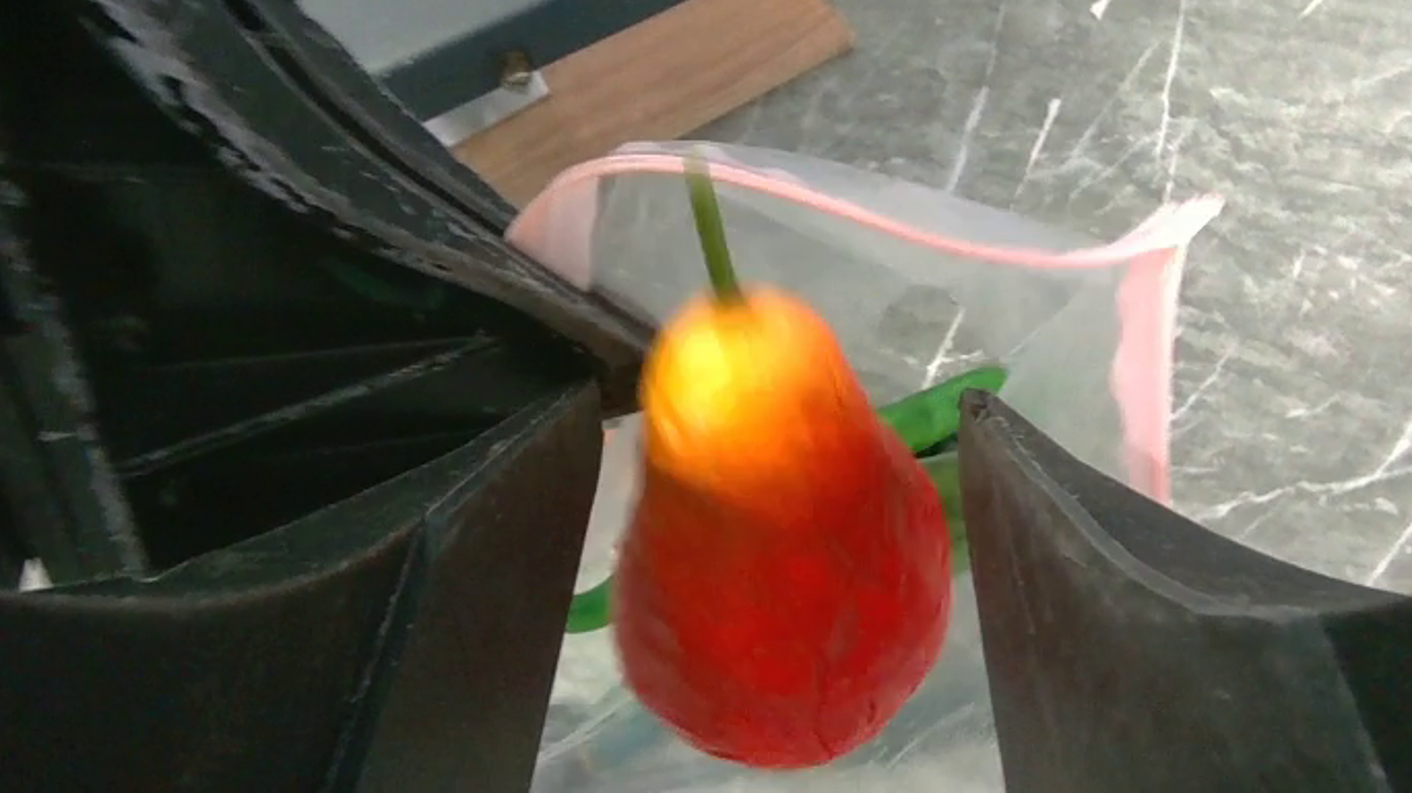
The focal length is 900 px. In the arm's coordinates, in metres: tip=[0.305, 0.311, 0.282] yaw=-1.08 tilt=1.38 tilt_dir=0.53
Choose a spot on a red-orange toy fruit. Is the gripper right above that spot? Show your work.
Red-orange toy fruit: at (783, 560)
Spot straight below the gripper: (774, 405)
Offset right in the image ≈ 0.004 m
Offset up in the image ≈ -0.027 m
Image right, in the arm's axes = (cos(yaw), sin(yaw)) = (cos(-1.08), sin(-1.08)) = (0.471, -0.882)
Image up, in the arm's axes = (-sin(yaw), cos(yaw)) = (0.882, 0.471)
Move = offset right * image right + offset up * image up = 0.004 * (0.471, -0.882) + (-0.027) * (0.882, 0.471) = (-0.022, -0.016) m
Target = tip + move = (0.305, 0.311) + (-0.022, -0.016) = (0.283, 0.295) m
Distance to move = sqrt((-0.022)^2 + (-0.016)^2) = 0.027 m
Lined up (within 0.02 m)? 0.027 >= 0.02, so no
